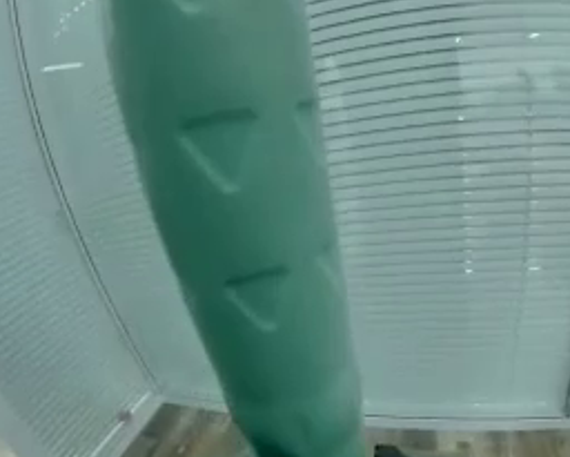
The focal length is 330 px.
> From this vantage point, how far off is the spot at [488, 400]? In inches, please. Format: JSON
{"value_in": 25.1}
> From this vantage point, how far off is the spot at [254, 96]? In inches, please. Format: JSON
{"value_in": 2.0}
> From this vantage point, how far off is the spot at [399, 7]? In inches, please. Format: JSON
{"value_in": 19.2}
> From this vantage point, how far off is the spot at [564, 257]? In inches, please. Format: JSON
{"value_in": 19.4}
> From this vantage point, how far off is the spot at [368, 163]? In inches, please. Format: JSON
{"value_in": 23.2}
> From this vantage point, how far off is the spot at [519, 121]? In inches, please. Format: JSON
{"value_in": 18.4}
